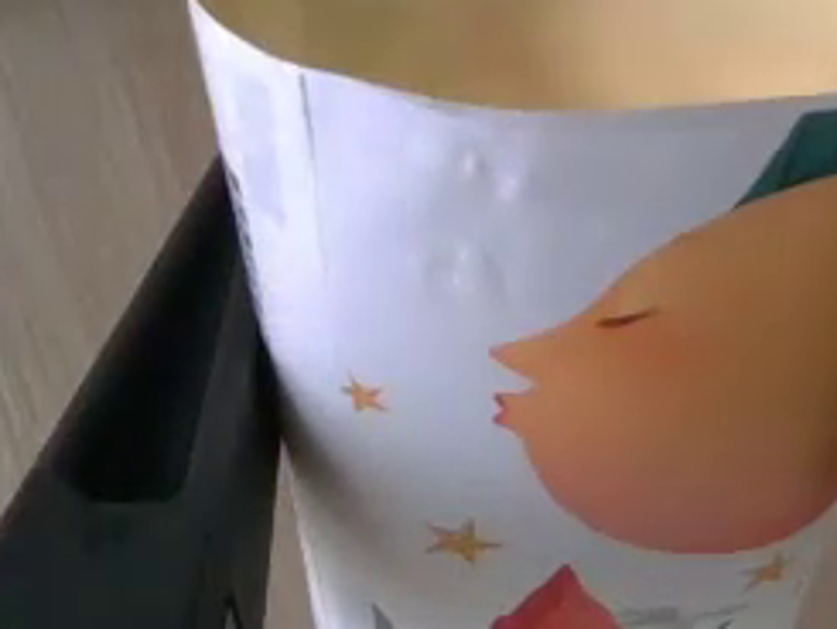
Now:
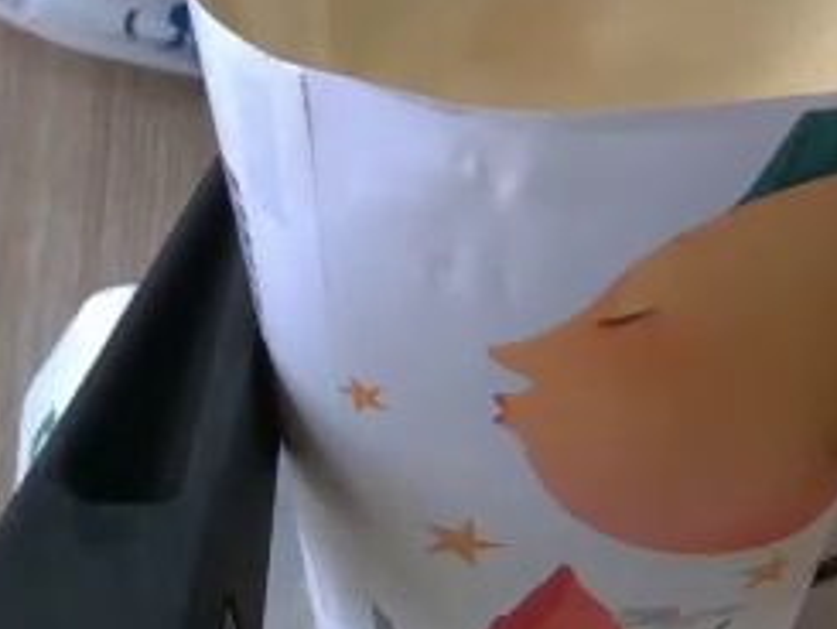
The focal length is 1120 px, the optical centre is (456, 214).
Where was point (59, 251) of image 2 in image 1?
out of view
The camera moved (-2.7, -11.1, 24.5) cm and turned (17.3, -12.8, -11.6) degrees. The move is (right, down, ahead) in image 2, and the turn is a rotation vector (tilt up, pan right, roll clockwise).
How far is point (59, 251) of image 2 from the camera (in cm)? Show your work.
Match in image 1: out of view, so can't triangulate
Depth by eye: about 26.8 cm
